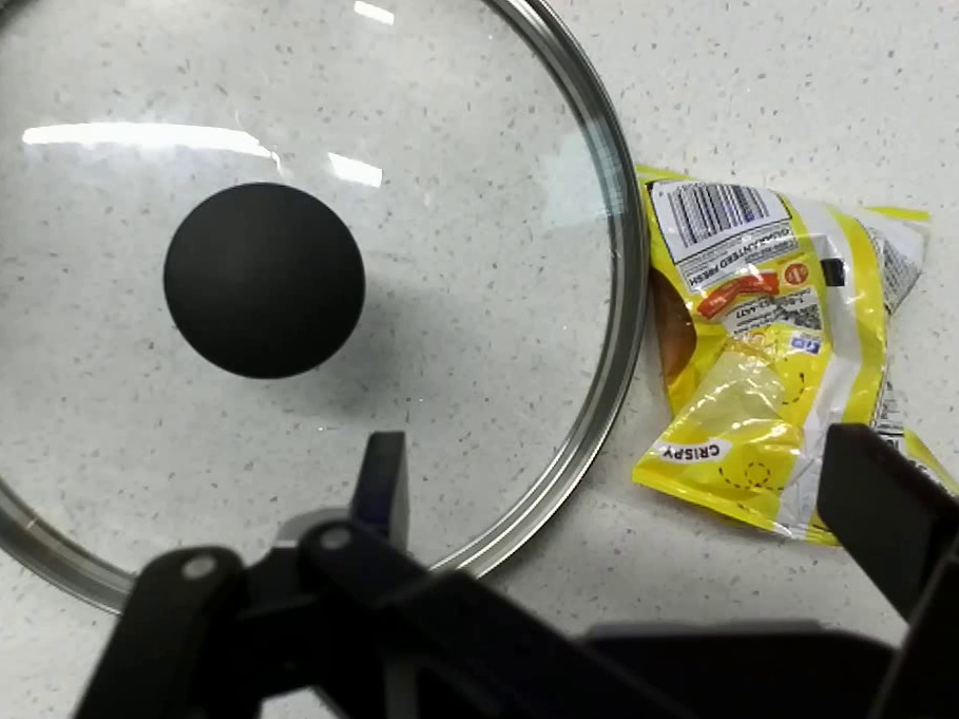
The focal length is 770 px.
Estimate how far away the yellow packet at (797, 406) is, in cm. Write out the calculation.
Physical size ~ 12.3 cm
Endpoints: (796, 538), (800, 197)
Size in the image = sqrt((800 - 796)**2 + (538 - 197)**2) = 341 px
Distance from the camera = focal length * physical size / size in the image = 770 * 12.3 / 341 = 27.8 cm
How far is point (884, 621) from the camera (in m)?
0.355
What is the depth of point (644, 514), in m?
0.330
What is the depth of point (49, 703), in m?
0.301
